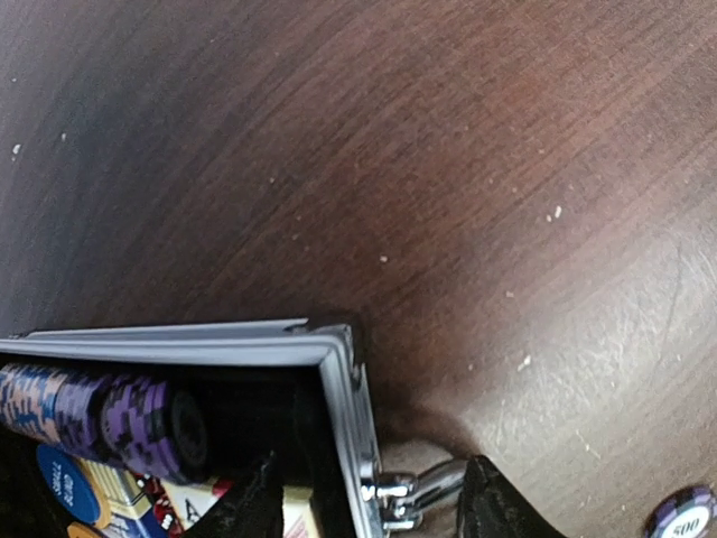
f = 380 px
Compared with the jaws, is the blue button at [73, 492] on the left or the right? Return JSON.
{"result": "left"}

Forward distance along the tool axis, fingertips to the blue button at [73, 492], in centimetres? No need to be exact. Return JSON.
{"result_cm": 1}

